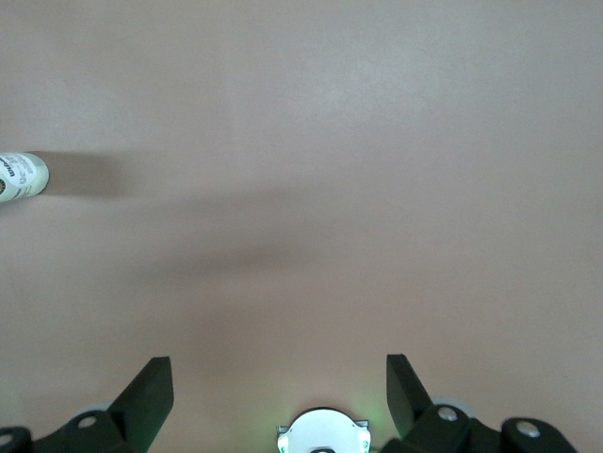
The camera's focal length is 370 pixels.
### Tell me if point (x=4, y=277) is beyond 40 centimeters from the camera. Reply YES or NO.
YES

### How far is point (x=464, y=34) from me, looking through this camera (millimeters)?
550 millimeters or so.

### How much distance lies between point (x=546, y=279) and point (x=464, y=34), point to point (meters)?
approx 0.444 meters

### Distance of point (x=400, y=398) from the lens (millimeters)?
About 128 millimeters from the camera.

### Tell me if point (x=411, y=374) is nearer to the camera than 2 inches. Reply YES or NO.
NO

